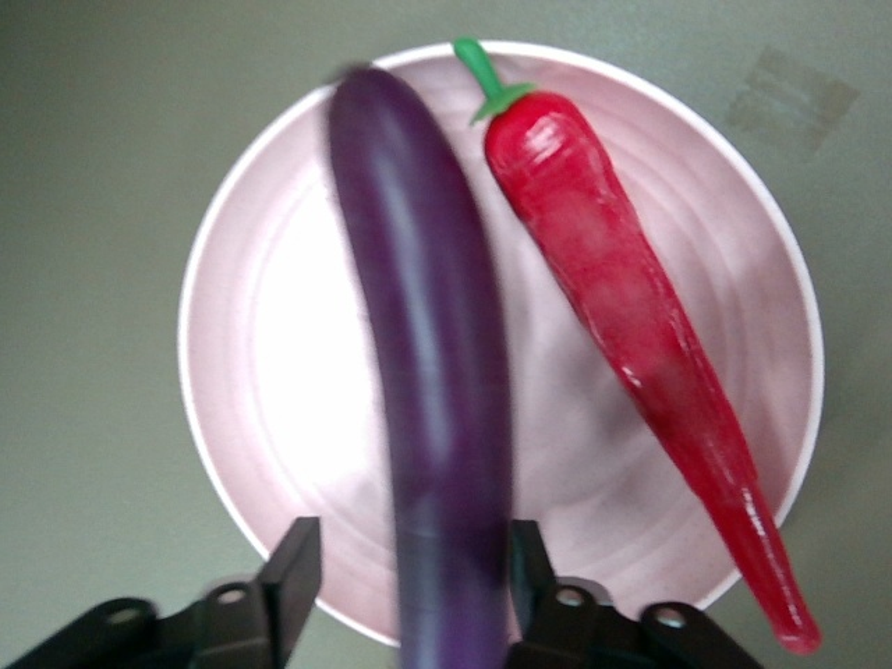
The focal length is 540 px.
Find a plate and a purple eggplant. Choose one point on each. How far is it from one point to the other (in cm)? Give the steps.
Plate: pixel (276, 356), depth ≈ 19.7 cm
Purple eggplant: pixel (416, 233), depth ≈ 14.0 cm
Gap across the image ≈ 6.4 cm
Depth gap = 19.7 − 14.0 = 5.7 cm
Distance = √(gap across the image² + depth gap²) = √(6.4² + 5.7²) = 8.6 cm
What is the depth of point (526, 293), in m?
0.178
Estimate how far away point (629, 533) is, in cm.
18.5
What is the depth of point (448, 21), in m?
0.170
